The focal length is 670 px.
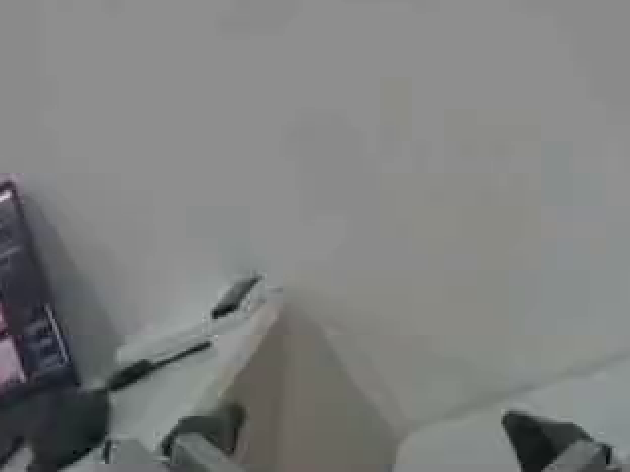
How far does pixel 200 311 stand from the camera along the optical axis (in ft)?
2.465

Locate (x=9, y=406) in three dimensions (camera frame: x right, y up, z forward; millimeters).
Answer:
(-363, -204, 801)

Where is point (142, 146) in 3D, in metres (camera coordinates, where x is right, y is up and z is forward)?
(-0.195, 0.101, 0.774)

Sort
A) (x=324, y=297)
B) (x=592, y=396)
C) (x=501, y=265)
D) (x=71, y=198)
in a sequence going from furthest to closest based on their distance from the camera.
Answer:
(x=71, y=198) → (x=324, y=297) → (x=501, y=265) → (x=592, y=396)

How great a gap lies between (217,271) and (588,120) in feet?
1.423

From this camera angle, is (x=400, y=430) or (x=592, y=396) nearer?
(x=592, y=396)

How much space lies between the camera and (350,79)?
0.695 m

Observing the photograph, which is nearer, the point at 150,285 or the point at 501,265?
the point at 501,265

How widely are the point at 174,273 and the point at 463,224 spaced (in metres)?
0.341

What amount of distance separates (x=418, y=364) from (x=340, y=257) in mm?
149

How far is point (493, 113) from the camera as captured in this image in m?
0.665

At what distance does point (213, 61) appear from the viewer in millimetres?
730

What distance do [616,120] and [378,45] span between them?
246 millimetres

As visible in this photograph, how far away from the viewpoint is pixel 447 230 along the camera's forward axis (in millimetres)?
702

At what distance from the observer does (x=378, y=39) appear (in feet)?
2.228

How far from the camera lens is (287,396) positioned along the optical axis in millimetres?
790

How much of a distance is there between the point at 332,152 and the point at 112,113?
26.0 centimetres

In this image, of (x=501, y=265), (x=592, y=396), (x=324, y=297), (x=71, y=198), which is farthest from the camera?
(x=71, y=198)

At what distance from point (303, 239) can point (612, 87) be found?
351 millimetres

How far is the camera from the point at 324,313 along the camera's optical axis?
75.7 cm

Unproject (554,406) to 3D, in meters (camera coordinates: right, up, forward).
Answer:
(0.244, -0.174, 0.661)

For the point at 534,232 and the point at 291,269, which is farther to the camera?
the point at 291,269

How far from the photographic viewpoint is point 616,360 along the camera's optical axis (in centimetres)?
68.0
